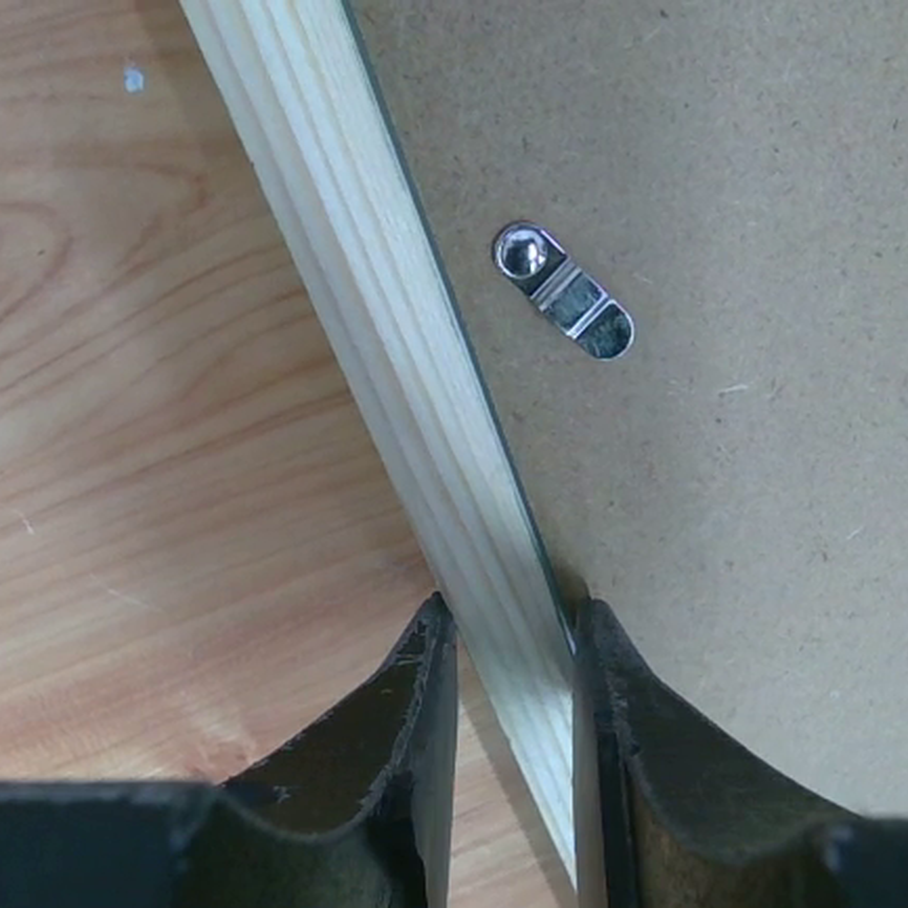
Q: What is the lateral distance, with direction, from the gripper tips to the metal turn clip at x=565, y=290, in cm?
A: Right by 0.7 centimeters
Q: how far forward must the claw go to be level with the metal turn clip at x=565, y=290
(a) 2.4 centimeters
(b) 1.4 centimeters
(c) 7.6 centimeters
(d) 4.3 centimeters
A: a
